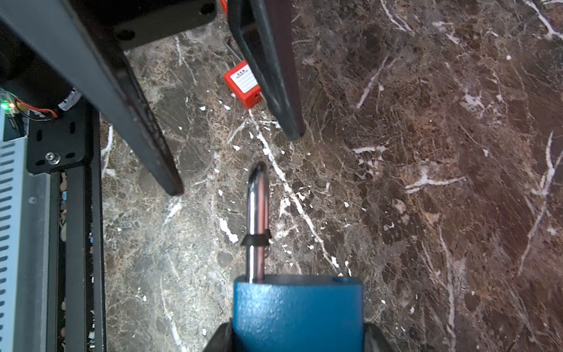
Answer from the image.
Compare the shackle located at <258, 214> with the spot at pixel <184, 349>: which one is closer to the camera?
The shackle located at <258, 214>
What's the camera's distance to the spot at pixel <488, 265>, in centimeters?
25.8 centimeters
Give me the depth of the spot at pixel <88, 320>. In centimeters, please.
27.6 centimeters
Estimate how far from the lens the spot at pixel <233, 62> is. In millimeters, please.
361 millimeters
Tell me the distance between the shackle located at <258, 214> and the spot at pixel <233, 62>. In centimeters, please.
31.2 centimeters
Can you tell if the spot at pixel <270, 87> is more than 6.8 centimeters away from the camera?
Yes
